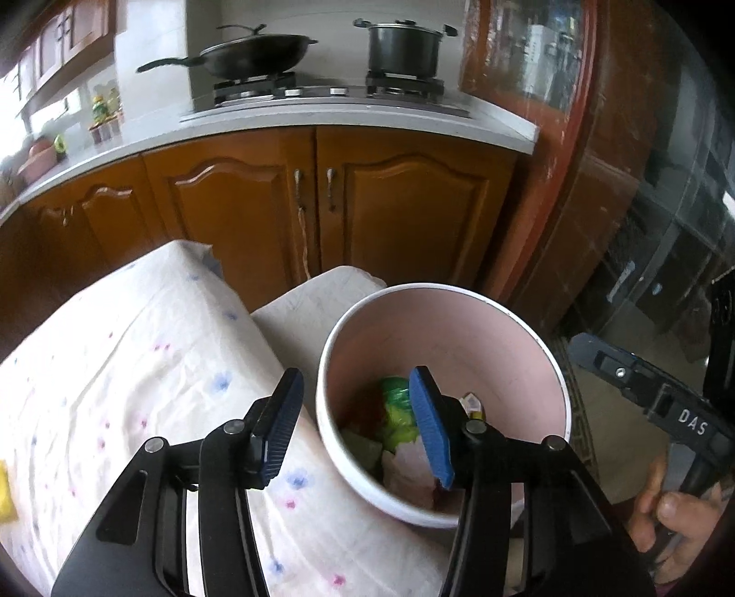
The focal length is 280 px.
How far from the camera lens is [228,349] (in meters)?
0.214

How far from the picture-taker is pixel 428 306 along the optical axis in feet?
0.842

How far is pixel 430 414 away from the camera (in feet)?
0.283

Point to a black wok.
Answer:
(257, 55)

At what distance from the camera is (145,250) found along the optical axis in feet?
2.282

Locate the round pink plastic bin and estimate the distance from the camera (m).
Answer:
[459, 321], 0.263 m

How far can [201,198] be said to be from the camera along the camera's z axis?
1.910ft

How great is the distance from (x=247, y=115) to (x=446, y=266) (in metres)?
0.609

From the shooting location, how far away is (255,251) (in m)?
0.708

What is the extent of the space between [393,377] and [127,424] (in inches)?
10.74

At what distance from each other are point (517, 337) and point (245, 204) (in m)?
0.609

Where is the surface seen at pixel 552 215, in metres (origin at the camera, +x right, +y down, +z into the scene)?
(0.408, -0.178, 0.460)

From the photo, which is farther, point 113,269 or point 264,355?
point 113,269

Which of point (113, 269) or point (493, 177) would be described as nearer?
point (493, 177)

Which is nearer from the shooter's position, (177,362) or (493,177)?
(177,362)

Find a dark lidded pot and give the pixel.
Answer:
(404, 44)

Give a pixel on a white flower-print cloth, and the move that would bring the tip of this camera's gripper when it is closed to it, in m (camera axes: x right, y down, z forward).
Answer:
[137,367], offset (-0.191, 0.023, 0.062)

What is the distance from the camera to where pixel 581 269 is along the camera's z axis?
41.5 centimetres

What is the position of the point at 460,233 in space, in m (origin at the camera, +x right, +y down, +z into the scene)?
(0.262, -0.172, 0.655)

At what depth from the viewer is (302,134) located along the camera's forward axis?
19.03 inches

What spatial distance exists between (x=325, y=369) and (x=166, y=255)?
27.6 cm
